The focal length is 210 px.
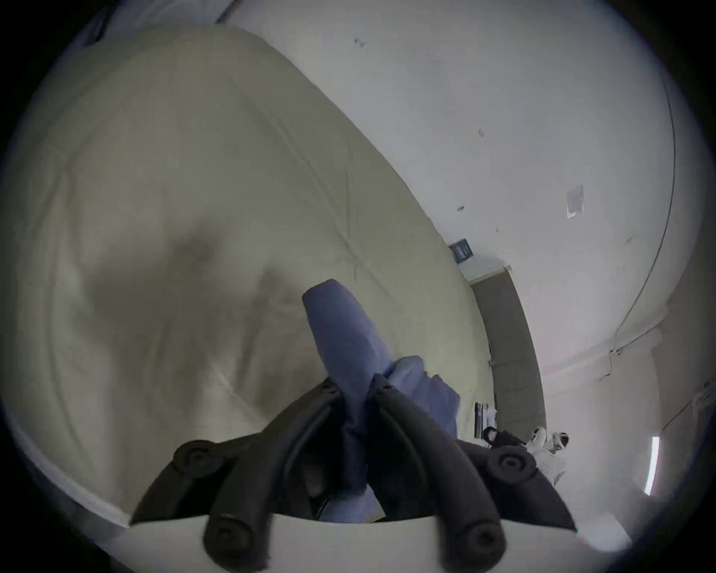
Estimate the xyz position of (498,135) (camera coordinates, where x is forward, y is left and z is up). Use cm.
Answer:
(68.7, -66.3, 72.0)

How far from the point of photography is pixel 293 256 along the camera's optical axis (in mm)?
241

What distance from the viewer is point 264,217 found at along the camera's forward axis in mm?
223

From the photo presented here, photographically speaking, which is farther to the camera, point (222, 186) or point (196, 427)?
point (222, 186)

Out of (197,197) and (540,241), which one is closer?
(197,197)

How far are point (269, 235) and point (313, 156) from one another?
0.23 metres

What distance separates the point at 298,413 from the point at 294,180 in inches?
12.09

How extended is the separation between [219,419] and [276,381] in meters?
0.06

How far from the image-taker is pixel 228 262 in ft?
0.57

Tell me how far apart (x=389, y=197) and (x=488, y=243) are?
3.124 feet

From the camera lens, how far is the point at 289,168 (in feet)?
0.93

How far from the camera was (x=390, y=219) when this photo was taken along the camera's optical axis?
534 millimetres

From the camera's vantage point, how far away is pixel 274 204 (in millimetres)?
239

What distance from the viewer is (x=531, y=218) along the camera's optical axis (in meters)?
0.99

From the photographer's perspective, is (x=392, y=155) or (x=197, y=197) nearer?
(x=197, y=197)

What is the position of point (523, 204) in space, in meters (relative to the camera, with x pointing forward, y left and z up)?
(0.934, -0.968, 0.490)

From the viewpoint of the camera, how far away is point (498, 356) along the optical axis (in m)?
0.99

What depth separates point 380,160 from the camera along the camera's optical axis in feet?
2.52

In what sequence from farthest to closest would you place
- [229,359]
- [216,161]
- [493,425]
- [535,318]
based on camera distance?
[535,318], [493,425], [216,161], [229,359]

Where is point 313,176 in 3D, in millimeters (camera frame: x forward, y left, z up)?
(326, 77, 190)

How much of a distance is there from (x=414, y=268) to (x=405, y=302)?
149mm

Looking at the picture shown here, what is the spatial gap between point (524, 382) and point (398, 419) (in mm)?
1216

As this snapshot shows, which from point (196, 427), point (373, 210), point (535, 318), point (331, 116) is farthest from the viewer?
point (535, 318)
